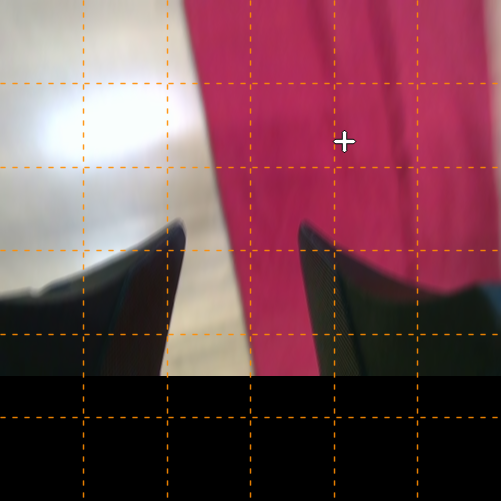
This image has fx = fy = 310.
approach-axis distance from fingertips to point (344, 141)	11.3 centimetres
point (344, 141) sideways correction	right 8.3 centimetres
